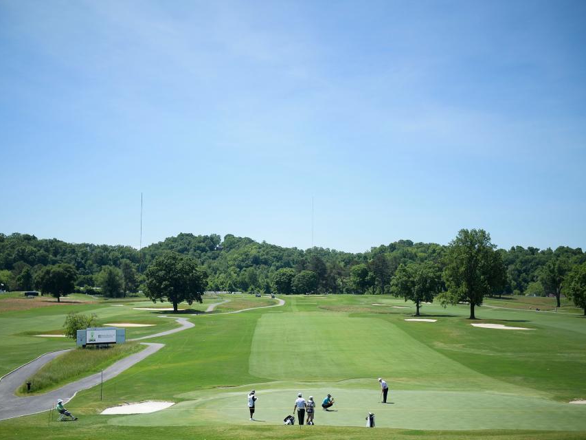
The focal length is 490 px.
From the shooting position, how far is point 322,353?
58449 mm

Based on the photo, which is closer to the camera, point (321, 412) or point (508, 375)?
point (321, 412)

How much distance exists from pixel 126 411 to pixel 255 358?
74.4 feet

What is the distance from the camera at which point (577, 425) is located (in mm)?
28216

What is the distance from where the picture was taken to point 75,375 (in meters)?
50.3

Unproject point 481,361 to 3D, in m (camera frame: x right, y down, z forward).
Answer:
(20.80, 15.58, 53.80)

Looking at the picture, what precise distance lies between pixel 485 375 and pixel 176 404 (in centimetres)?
2907

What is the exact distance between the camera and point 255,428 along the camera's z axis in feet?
89.2

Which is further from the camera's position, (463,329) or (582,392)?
(463,329)

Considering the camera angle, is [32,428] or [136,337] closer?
[32,428]

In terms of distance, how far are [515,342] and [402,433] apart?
46.4 meters

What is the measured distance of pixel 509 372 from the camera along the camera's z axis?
158 ft

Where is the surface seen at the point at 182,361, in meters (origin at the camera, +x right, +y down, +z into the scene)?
(-12.25, 15.79, 55.09)

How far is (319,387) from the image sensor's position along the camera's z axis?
41758mm

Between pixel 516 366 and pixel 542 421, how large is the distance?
920 inches

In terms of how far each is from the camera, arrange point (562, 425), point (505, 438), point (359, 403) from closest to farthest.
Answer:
point (505, 438) → point (562, 425) → point (359, 403)

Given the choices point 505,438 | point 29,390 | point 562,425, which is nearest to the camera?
point 505,438

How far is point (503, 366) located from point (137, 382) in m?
36.3

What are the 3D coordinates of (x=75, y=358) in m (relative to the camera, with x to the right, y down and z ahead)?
(-25.19, 16.13, 57.97)

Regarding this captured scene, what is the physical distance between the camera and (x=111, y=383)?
149ft

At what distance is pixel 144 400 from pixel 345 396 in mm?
15490

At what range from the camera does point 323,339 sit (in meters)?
68.6

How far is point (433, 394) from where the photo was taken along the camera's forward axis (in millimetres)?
38539
